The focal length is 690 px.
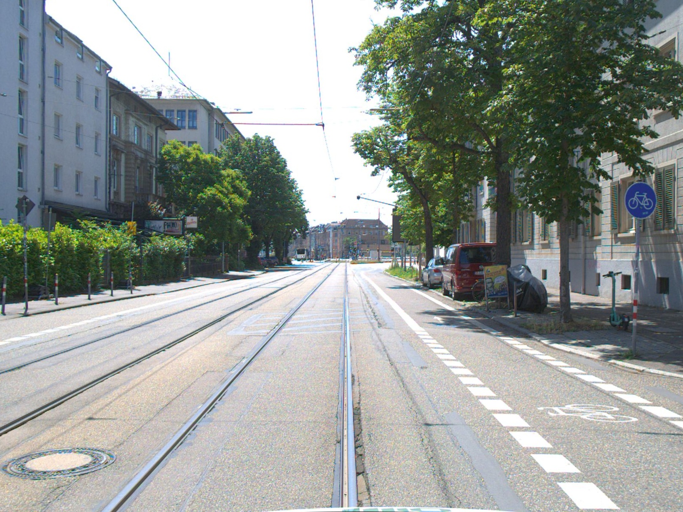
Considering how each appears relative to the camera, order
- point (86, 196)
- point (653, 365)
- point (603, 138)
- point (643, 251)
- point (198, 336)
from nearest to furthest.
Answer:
point (653, 365)
point (198, 336)
point (603, 138)
point (643, 251)
point (86, 196)

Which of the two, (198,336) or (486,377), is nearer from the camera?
(486,377)

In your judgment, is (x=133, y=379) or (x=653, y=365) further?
(x=653, y=365)

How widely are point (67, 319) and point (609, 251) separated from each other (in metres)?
17.1

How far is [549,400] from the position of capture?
757 centimetres

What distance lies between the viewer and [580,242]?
27.0m

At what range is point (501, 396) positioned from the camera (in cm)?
769

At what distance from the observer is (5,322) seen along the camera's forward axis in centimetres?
1648

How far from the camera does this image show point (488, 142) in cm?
2145

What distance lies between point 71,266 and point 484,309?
16672 millimetres

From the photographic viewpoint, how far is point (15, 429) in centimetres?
626

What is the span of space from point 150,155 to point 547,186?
51.1 meters

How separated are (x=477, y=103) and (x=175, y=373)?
13.7 meters

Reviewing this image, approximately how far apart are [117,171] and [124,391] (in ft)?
155

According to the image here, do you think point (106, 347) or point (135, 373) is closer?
point (135, 373)

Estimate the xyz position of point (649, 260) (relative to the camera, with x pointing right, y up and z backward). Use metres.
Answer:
(9.17, -0.14, -20.25)

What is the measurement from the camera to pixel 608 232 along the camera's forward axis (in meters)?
24.6

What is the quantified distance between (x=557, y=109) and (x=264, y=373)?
9.41m

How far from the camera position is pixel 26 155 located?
1449 inches

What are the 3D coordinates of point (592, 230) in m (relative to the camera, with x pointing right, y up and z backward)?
(9.35, 0.92, -25.42)

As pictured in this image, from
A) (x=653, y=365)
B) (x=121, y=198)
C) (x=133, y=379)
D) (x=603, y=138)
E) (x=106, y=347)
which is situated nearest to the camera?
(x=133, y=379)

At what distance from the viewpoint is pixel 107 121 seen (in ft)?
160

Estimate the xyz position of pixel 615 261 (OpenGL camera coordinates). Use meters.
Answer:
(9.15, -0.18, -22.82)
